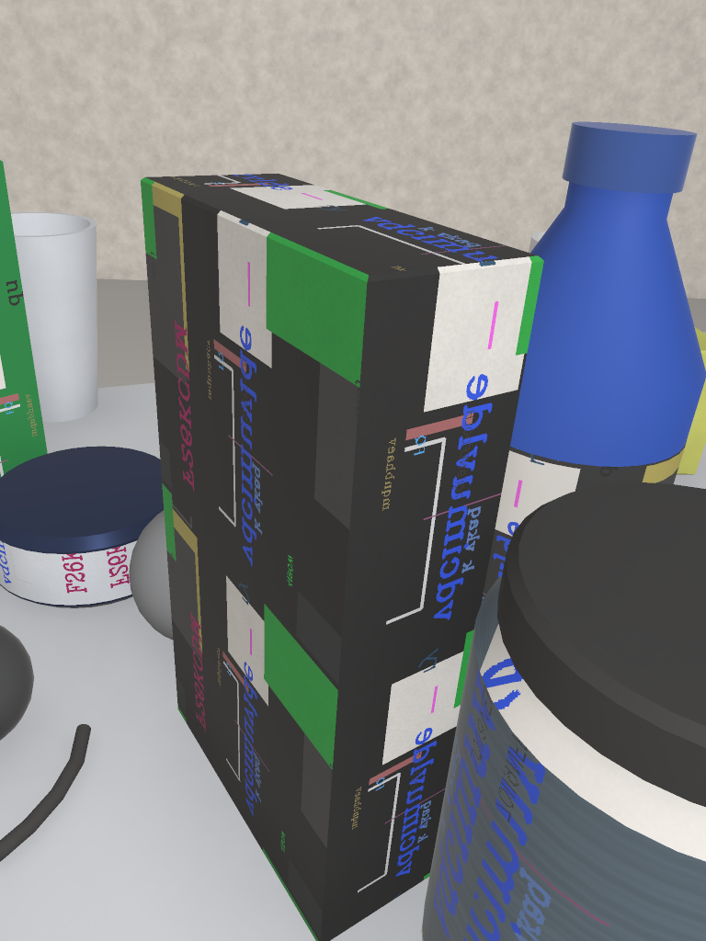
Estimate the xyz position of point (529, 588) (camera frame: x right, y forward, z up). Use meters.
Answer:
(0.031, 0.134, -0.021)

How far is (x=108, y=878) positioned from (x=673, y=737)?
171 millimetres

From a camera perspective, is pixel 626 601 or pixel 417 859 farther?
pixel 417 859

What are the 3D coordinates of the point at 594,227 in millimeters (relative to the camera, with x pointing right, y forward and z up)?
(60, 189, 61)

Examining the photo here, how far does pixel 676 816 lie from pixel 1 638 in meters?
0.203

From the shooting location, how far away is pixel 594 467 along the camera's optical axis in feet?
0.647

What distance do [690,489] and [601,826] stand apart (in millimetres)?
81

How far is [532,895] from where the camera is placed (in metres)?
0.136

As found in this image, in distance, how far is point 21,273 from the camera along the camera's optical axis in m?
0.403

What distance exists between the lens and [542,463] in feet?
0.658

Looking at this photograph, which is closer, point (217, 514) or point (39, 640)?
point (217, 514)

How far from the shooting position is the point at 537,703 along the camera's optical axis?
13.1cm

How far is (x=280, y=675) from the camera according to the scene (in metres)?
0.177

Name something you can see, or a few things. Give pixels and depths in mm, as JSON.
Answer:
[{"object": "can", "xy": [75, 524], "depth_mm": 301}]

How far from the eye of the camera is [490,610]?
155 millimetres

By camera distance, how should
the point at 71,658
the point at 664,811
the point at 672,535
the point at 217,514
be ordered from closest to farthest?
the point at 664,811
the point at 672,535
the point at 217,514
the point at 71,658

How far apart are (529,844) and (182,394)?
126 mm

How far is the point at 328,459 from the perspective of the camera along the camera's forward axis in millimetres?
135
